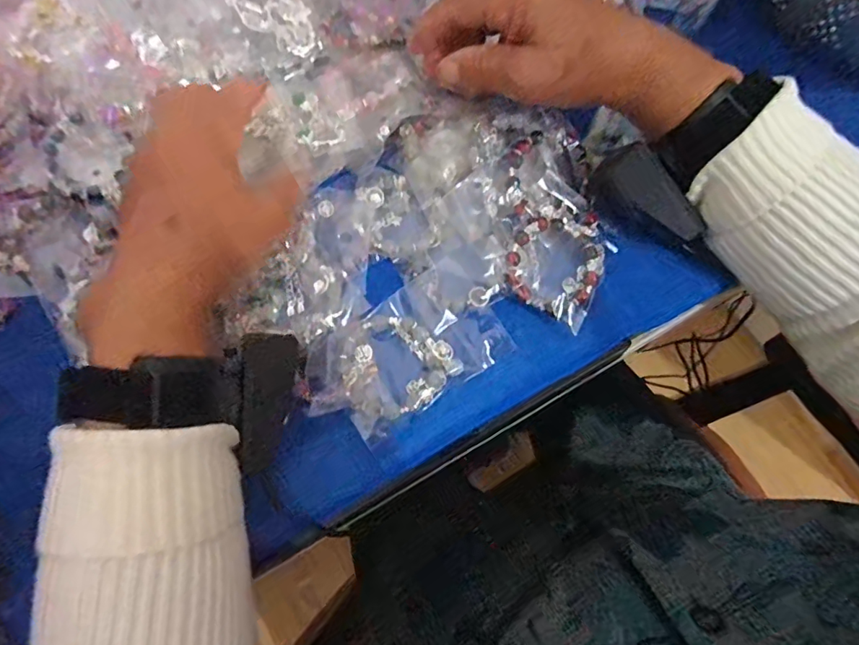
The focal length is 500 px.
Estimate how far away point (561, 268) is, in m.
0.306
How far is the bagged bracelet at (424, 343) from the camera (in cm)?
30.3
